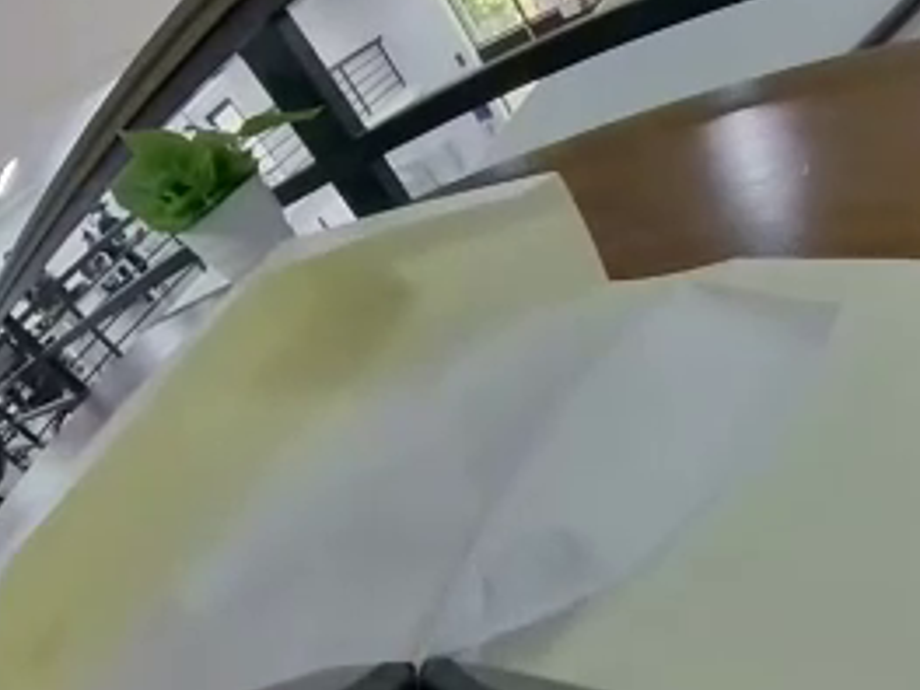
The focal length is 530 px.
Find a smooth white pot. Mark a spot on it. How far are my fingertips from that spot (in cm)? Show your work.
Where the fingertips would meet: pixel (386, 657), depth ≈ 10.7 cm
Smooth white pot: pixel (246, 222), depth ≈ 46.4 cm
Forward = object depth - fingertip depth = 46.4 - 10.7 = 35.7 cm
Right of the fingertips ≈ -15.4 cm
Down from the fingertips ≈ -22.7 cm
Total distance = √(forward² + right² + down²) = √(35.7² + (-15.4)² + (-22.7)²) = 45.0 cm
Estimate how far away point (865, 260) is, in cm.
14.4
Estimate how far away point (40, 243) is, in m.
0.887
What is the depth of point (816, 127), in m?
0.217
